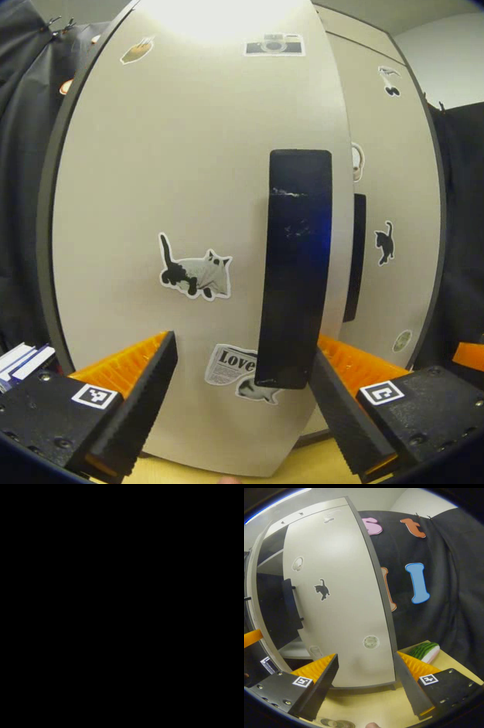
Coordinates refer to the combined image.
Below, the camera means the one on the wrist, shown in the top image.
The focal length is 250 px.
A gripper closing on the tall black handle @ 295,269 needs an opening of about 0.03 m.
